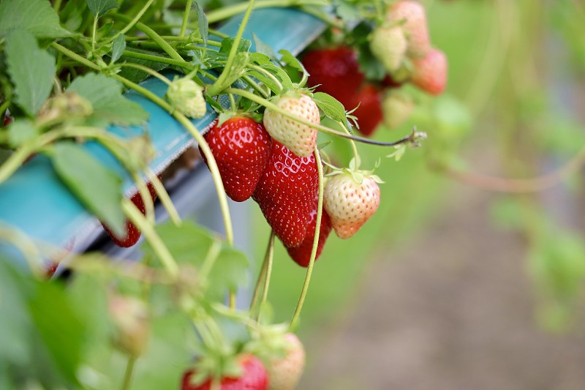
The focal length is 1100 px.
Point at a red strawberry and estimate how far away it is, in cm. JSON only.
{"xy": [287, 193], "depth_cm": 55.2}
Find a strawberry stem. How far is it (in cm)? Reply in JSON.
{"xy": [314, 248], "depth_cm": 52.3}
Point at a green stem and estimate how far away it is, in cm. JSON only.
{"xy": [311, 124], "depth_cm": 48.2}
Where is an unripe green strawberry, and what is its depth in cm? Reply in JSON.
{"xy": [350, 201], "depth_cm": 55.4}
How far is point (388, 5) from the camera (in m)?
0.710
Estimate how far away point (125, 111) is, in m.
0.465
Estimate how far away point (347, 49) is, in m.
0.738
